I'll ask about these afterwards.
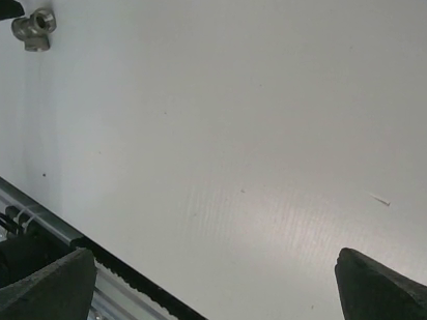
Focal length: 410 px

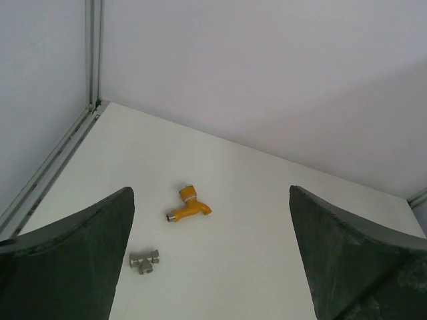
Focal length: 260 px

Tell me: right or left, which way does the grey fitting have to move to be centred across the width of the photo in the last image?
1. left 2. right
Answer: 2
